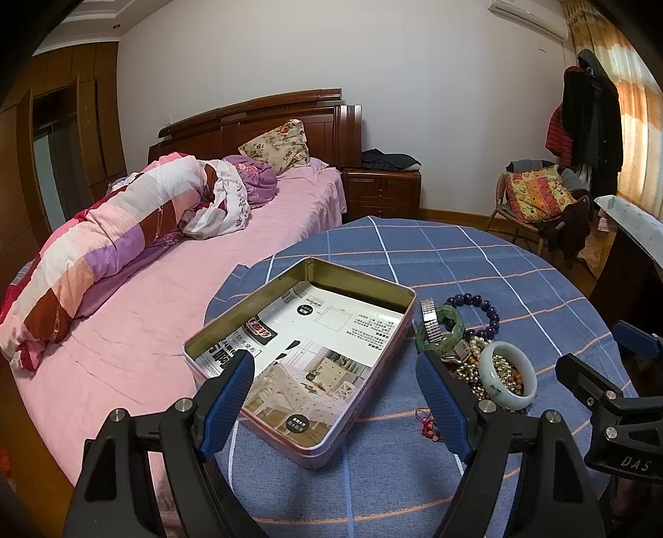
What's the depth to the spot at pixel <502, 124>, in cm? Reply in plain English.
It's 141.9 centimeters away.
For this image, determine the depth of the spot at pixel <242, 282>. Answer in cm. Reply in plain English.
Roughly 35.5 centimeters.
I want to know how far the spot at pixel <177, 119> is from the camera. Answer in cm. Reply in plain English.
172.1 centimeters from the camera.
